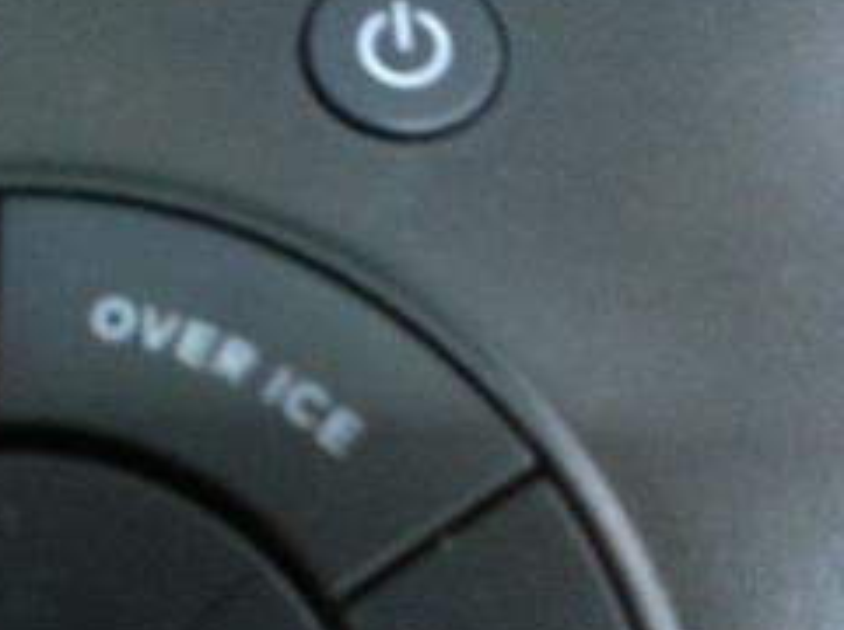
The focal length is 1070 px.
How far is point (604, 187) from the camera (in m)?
0.06
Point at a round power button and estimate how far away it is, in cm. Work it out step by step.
Pixel: (407, 54)
Endpoints: (309, 50), (502, 50)
Apparent size = 502 - 309 = 193 px
Real size ≈ 1.2 cm
Depth = focal length × real size / apparent size = 1070 × 1.2 / 193 = 6.7 cm
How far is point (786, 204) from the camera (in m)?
0.06
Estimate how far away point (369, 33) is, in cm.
6.5
